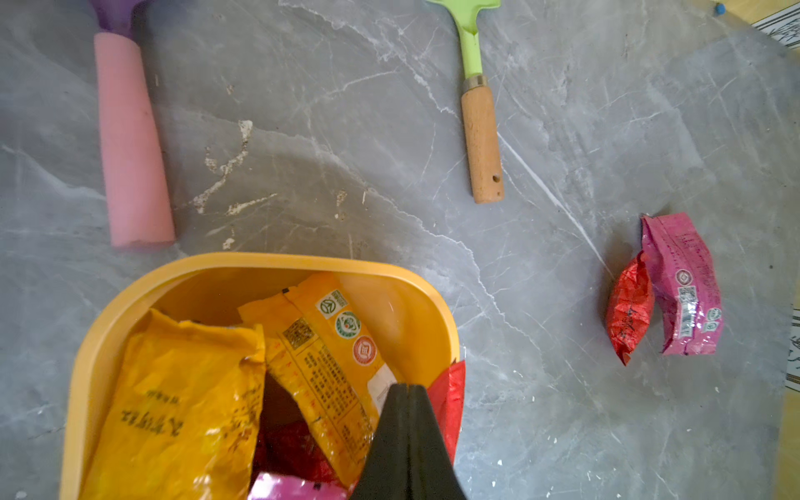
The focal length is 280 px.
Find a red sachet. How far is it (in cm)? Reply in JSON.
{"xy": [631, 301], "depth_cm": 25.2}
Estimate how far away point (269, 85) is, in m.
0.179
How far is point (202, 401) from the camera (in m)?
0.103
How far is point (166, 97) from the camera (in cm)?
16.2
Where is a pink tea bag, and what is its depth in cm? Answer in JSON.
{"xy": [679, 261], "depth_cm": 27.6}
